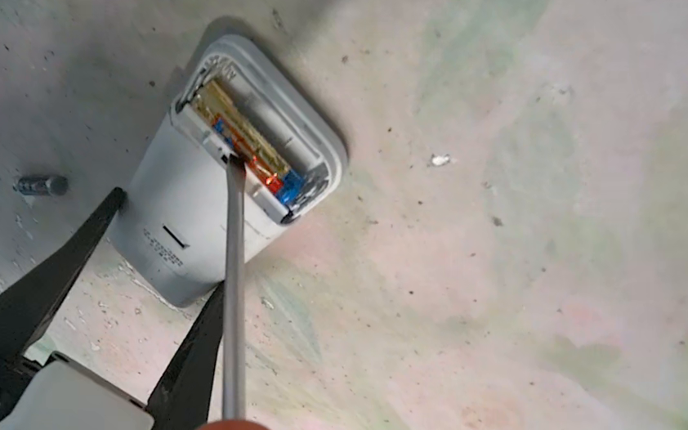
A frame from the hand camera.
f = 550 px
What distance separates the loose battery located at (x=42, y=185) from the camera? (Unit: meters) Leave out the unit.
0.26
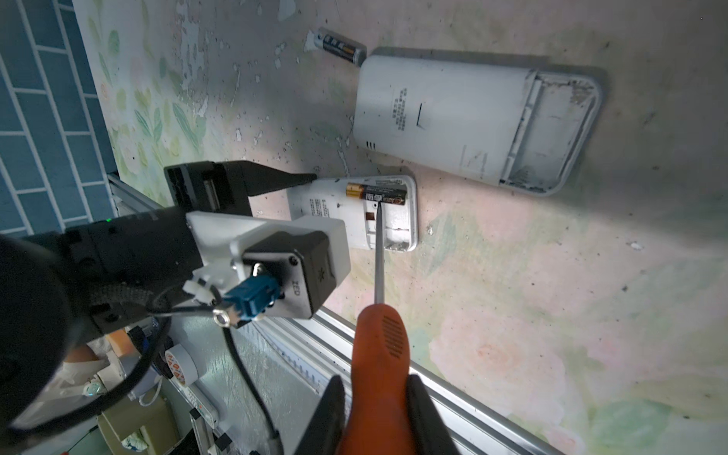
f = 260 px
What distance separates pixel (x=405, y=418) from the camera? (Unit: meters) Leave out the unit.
0.07
